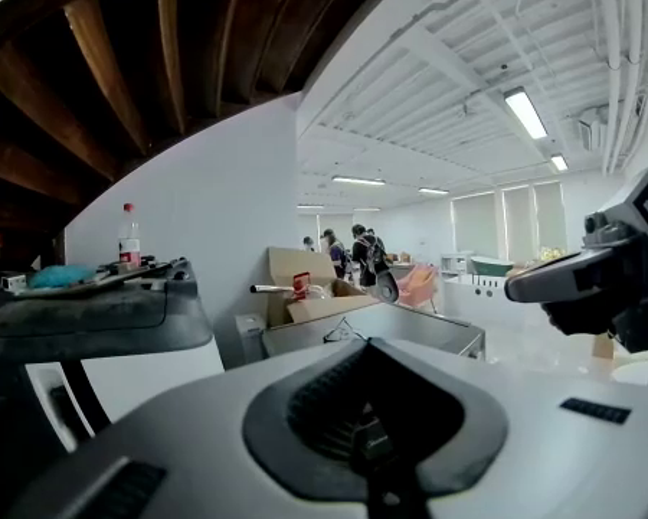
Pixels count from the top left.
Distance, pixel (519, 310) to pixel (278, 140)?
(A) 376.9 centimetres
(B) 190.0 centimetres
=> A
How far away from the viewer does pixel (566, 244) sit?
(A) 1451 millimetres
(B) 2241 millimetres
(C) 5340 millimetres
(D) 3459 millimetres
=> D
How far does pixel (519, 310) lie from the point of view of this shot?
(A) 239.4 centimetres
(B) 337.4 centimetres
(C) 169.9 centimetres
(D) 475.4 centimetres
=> A
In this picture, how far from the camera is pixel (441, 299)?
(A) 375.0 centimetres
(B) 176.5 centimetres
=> A
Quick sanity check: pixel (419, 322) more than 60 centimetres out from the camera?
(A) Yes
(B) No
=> A
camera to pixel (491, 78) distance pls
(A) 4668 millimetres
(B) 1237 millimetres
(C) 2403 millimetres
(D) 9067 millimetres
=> B
